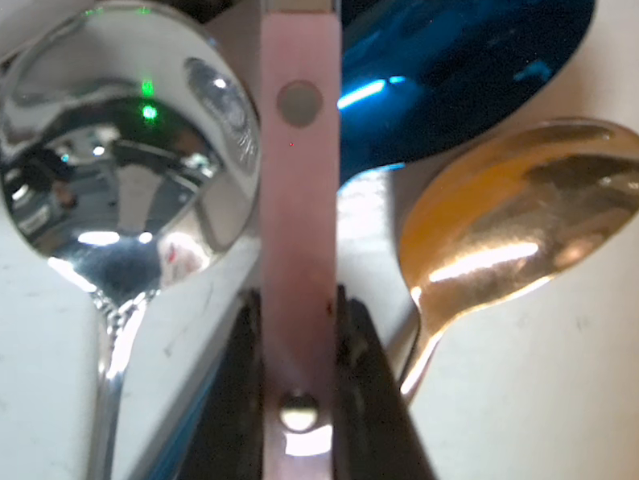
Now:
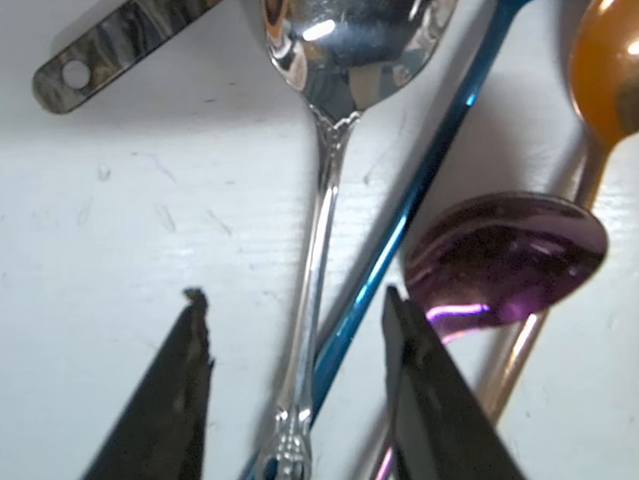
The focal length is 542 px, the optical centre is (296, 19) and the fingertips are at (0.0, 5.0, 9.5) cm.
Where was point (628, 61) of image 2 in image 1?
[455, 266]
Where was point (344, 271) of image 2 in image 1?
[143, 443]
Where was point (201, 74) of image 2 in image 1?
out of view
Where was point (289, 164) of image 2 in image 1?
[73, 338]
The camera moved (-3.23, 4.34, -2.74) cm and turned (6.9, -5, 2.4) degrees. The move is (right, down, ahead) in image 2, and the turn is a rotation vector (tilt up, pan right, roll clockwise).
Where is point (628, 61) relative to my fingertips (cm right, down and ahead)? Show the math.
In image 1: (455, 266)
Lens distortion: small
Corrected for the turn = (455, 266) rotated by (-6.9, 5, -2.4) degrees = (533, 351)
Parallax in y = 351 - 61 = 290 px
Pixels from centre = 351 - 19 = 332 px
Depth = (focal length * move down - pixels from centre * move ahead) / parallax = (542 * 4.34 - 332 * (-2.74)) / 290 = (2352.28 - (-909.68)) / 290 = 3261.96 / 290 = 11.2 cm
Right of the camera = (x - centre x) * depth / focal length = (628 - 296) * 11.2 / 542 = 6.9 cm
Down from the camera = (y - centre y) * depth / focal length = (61 - 19) * 11.2 / 542 = 0.9 cm
From the fingertips = (right, down, depth) - fingertips = (6.9, 0.9, 11.2) - (0.0, 5.0, 9.5) = (6.9, -4.1, 1.7) cm
Between the fingers? no
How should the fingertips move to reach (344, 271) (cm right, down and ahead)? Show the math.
In image 1: (143, 443)
Lens distortion: small
Corrected for the turn = (143, 443) rotated by (-6.9, 5, -2.4) degrees = (200, 555)
Parallax in y = 555 - 271 = 284 px
Pixels from centre = 555 - 19 = 536 px
Depth = (focal length * move down - pixels from centre * move ahead) / parallax = (542 * 4.34 - 536 * (-2.74)) / 284 = (2352.28 - (-1468.64)) / 284 = 3820.92 / 284 = 13.5 cm
Right of the camera ~ 1.2 cm
Down from the camera ~ 5.9 cm
From the fingertips = (right, down, depth) - fingertips = (1.2, 5.9, 13.5) - (0.0, 5.0, 9.5) = (1.2, 0.9, 4.0) cm
Between the fingers? no
